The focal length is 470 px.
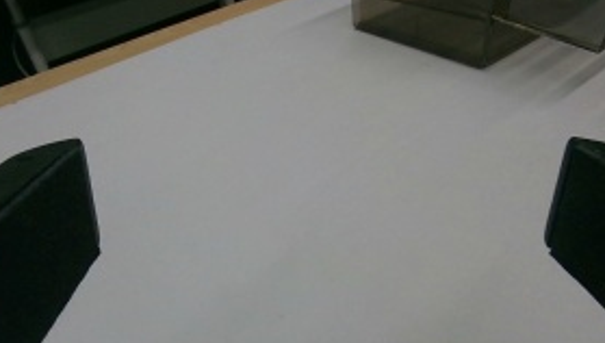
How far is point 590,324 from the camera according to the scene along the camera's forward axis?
0.570 ft

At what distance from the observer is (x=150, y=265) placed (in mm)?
216

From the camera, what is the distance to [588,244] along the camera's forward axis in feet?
0.276

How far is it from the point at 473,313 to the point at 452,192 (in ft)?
0.242

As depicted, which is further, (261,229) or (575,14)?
(575,14)

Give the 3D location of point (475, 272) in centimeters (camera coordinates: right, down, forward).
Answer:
(7.2, 4.2, 19.7)

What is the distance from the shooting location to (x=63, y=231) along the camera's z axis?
79mm

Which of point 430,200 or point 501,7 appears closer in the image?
point 430,200

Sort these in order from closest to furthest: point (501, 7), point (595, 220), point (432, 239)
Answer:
point (595, 220) < point (432, 239) < point (501, 7)

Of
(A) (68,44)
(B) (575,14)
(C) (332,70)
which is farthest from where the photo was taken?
(A) (68,44)

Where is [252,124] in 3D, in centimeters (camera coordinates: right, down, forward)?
(-3.3, -3.1, 31.2)

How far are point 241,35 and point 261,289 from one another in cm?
31.2

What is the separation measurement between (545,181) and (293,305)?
14.4 cm

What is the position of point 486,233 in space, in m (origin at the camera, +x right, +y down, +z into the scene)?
(0.083, 0.028, 0.215)

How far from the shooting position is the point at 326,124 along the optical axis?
30.3 cm

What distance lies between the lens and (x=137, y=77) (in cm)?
39.5

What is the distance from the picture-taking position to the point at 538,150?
0.858 ft

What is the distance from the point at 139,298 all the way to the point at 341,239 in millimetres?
93

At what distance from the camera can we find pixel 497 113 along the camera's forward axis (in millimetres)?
295

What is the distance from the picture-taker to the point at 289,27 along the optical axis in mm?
460

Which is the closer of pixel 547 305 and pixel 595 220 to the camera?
pixel 595 220

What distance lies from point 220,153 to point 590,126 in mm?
219

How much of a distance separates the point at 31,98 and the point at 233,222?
0.254 m
